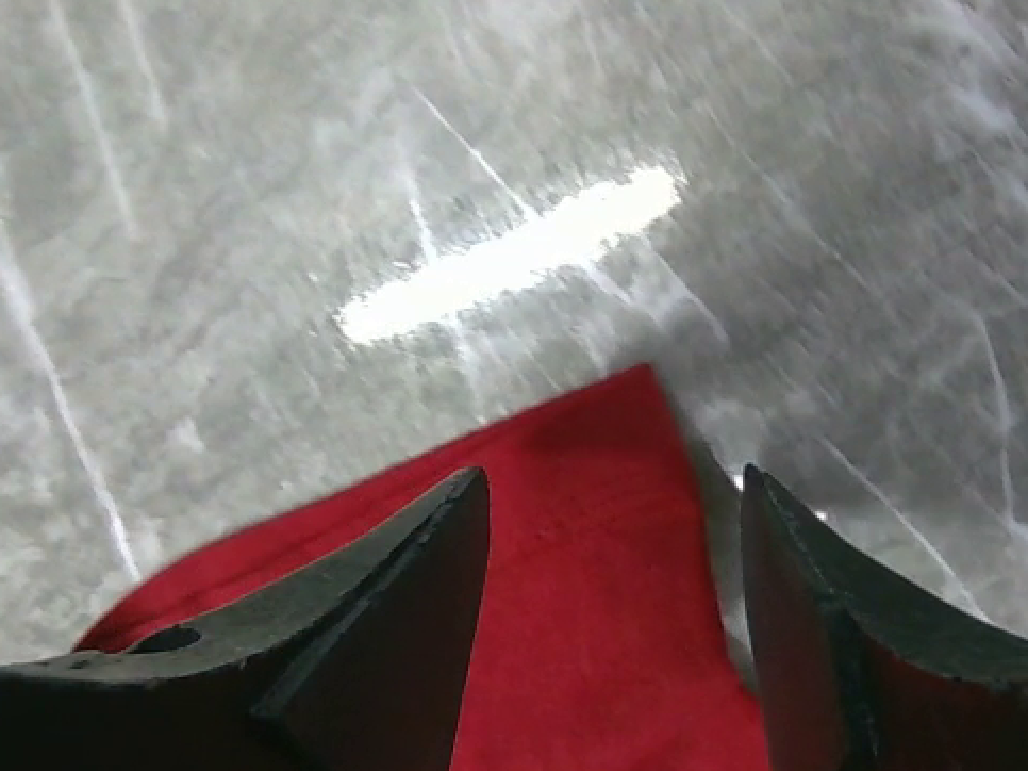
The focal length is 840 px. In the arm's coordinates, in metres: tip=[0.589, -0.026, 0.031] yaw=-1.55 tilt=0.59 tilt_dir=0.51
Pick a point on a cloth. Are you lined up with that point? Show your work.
Cloth: pixel (584, 733)
Where the gripper would land: (629, 464)
Error right in the picture ≈ -0.008 m
Error up in the picture ≈ -0.062 m
Picture right, in the arm's axes = (cos(yaw), sin(yaw)) = (cos(-1.55), sin(-1.55)) = (0.021, -1.000)
Picture up, in the arm's axes = (-sin(yaw), cos(yaw)) = (1.000, 0.021)
Move = error right × picture right + error up × picture up = -0.008 × (0.021, -1.000) + (-0.062) × (1.000, 0.021) = (-0.062, 0.007) m
Goal = tip + move = (0.589, -0.026) + (-0.062, 0.007) = (0.527, -0.019) m
Distance to move = √((-0.062)² + 0.007²) = 0.062 m
Lined up (within 0.02 m)? 0.062 ≥ 0.02, so no
